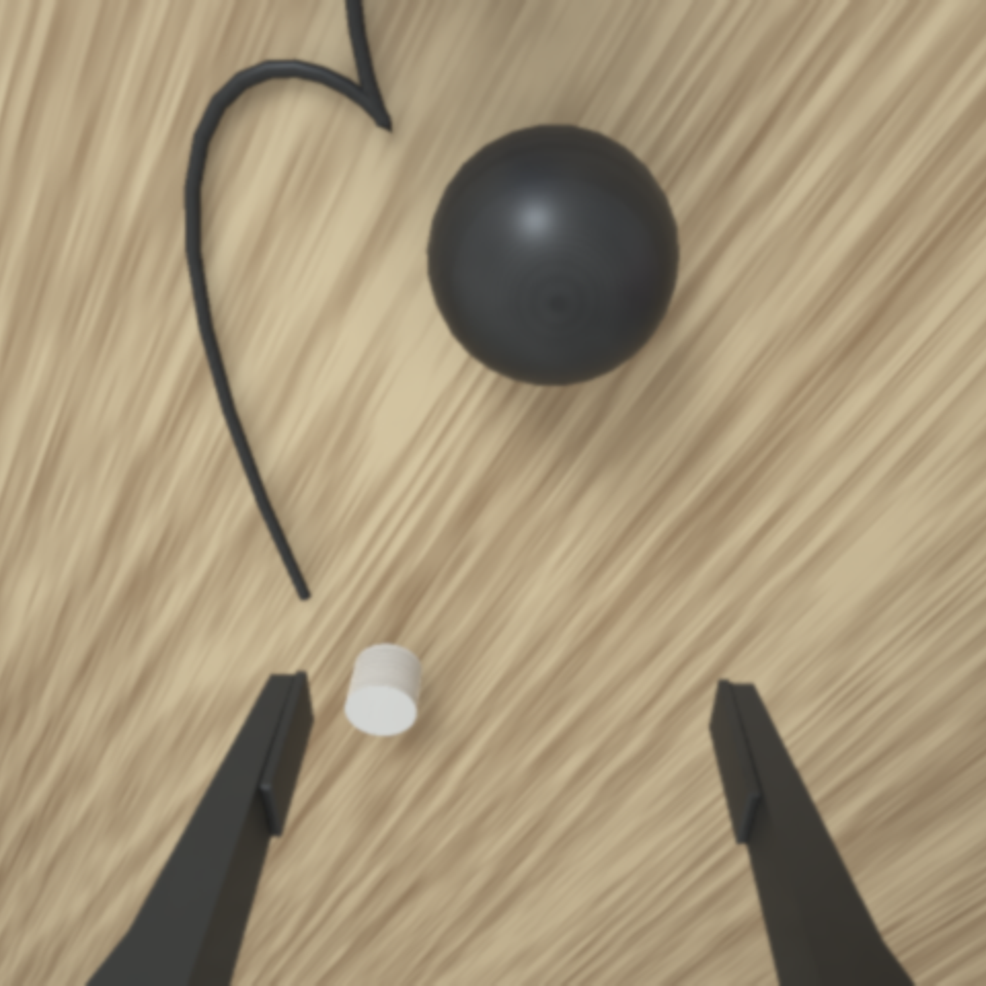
Query: Given the gripper's current pointing direction, how far ahead of the fingertips is the ball at (553, 255) (inches)? Answer in JSON.
Result: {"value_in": 3.4}
Query: Give me the side offset to the cap at (385, 691), measured from the fingertips. Measure in inches. Answer in JSON. Count right as positive.
Result: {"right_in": -2.1}
Query: Is the gap between the fingertips and pixel (892, 921) smaller than 31 inches? Answer in JSON.
Result: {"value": true}
Query: tool tip to pixel (50, 522), distance please
Measure in inches. Answer in JSON.
Result: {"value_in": 9.3}
Query: Would the gripper still be short of the cap at (385, 691) after advancing 3 inches in the direction it points? Answer in JSON.
Result: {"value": true}
Query: Is the gripper's aim off the ball at (553, 255) by no more than 1 inch? Answer in JSON.
Result: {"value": false}
Query: How much further along its pointing direction must the tool tip go to reach the level of pixel (27, 183) (inches)? Answer in JSON.
Result: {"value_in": 5.9}
